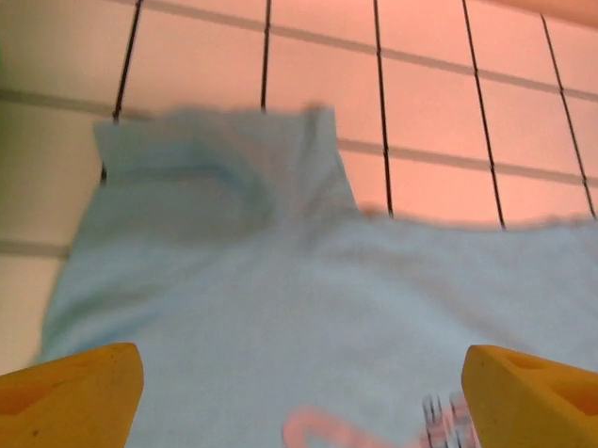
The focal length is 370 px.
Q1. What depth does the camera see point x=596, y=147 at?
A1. It's roughly 35.9 centimetres from the lens.

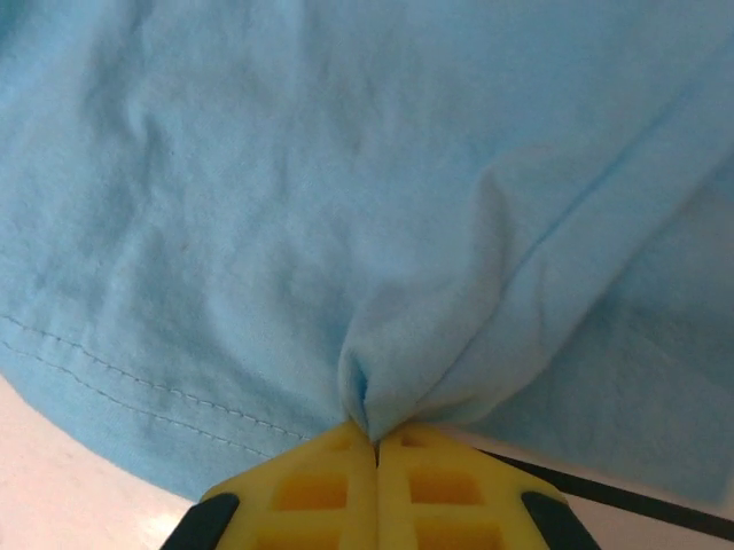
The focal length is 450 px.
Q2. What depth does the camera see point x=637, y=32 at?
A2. It's roughly 9.5 centimetres from the lens.

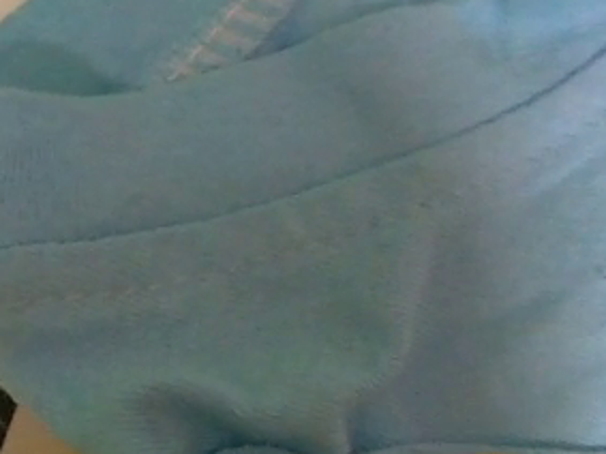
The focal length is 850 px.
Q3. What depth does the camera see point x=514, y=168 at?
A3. It's roughly 9.8 centimetres from the lens.

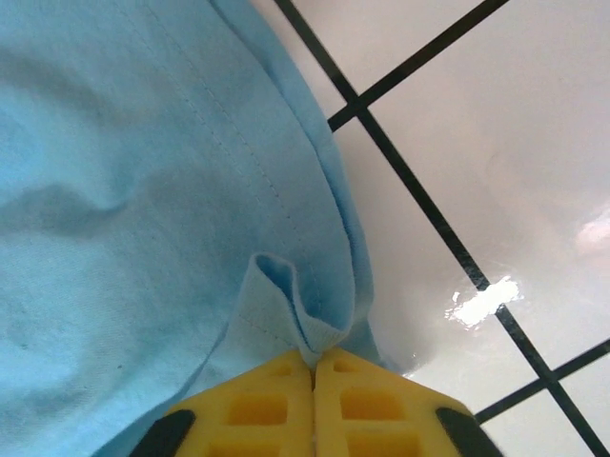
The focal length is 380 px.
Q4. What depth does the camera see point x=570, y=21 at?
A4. It's roughly 9.9 centimetres from the lens.

